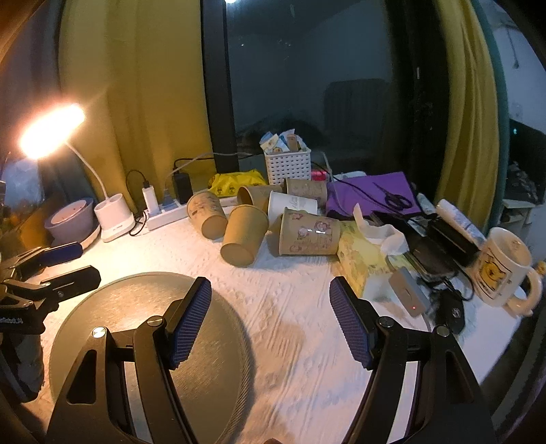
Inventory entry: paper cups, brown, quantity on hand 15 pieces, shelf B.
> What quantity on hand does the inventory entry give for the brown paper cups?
15 pieces
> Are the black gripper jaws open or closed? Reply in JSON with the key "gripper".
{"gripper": "open"}
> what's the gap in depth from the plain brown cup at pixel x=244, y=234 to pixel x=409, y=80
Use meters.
0.331m
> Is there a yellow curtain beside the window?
Yes, there is.
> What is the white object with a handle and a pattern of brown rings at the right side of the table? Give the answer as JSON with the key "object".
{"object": "mug"}
